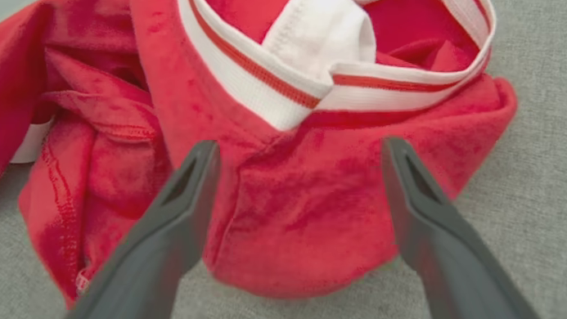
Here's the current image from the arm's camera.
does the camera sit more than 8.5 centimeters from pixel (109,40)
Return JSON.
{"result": true}

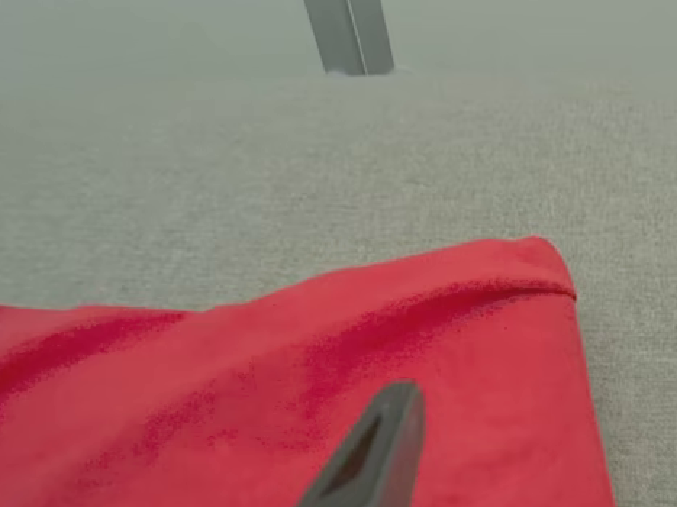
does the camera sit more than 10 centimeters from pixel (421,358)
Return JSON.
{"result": true}

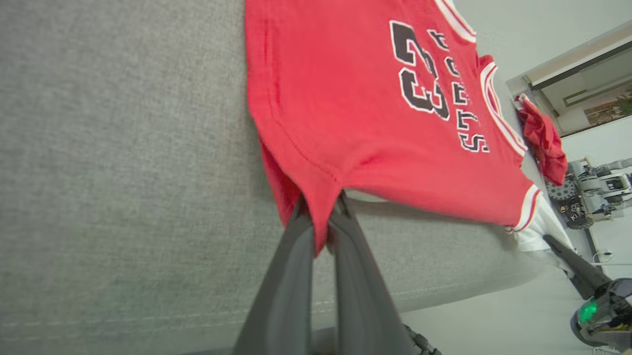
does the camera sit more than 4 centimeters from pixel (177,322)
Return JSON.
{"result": true}

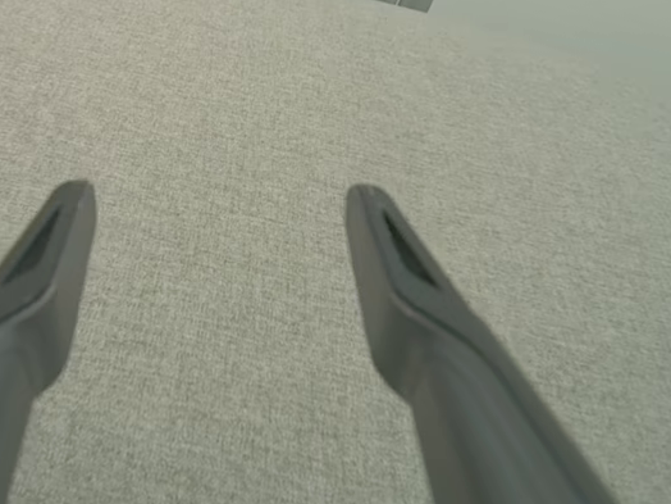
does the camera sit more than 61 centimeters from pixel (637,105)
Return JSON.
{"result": false}

